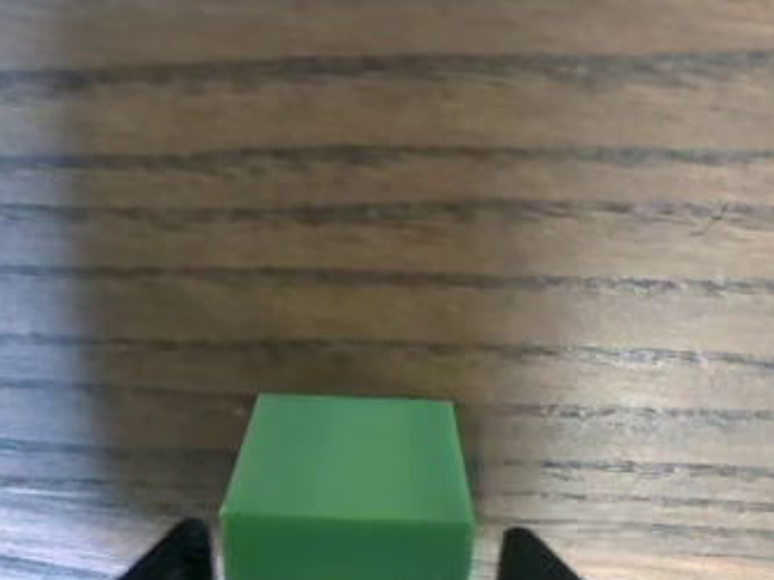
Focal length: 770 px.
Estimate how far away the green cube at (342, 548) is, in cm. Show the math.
Physical span ≈ 2.6 cm
Edges: (226, 543), (469, 554)
Apparent span = √((469 - 226)² + (554 - 543)²) = 243 px
Distance = focal length × physical span / apparent span = 770 × 2.6 / 243 = 8.2 cm
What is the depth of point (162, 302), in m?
0.104
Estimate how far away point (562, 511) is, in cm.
11.3
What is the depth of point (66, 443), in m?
0.111
